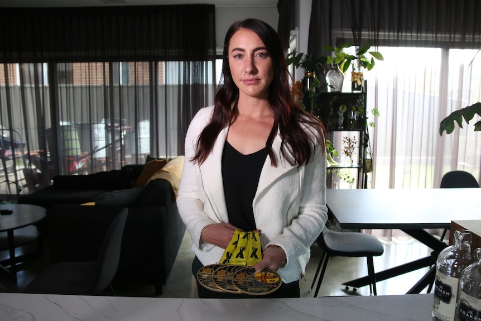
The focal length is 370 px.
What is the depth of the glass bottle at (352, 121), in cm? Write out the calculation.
Edges: (352, 110), (350, 130)
Actual size ≈ 18.1 cm
Size in the image = sqrt((352 - 350)^2 + (130 - 110)^2) = 20 px
Distance from the camera = focal length * actual size / size in the image = 370 * 18.1 / 20 = 334.9 cm
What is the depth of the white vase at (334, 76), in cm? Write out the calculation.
Edges: (334, 64), (334, 91)
Actual size ≈ 24.2 cm
Size in the image = 91 - 64 = 27 px
Distance from the camera = focal length * actual size / size in the image = 370 * 24.2 / 27 = 331.6 cm
